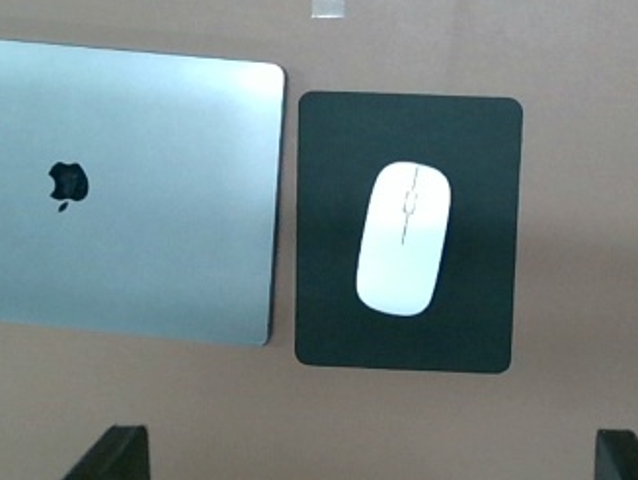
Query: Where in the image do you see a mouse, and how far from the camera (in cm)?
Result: x=406, y=239, 55 cm
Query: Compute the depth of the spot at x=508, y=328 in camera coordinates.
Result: 56 cm
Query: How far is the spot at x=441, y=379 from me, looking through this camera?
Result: 58 cm
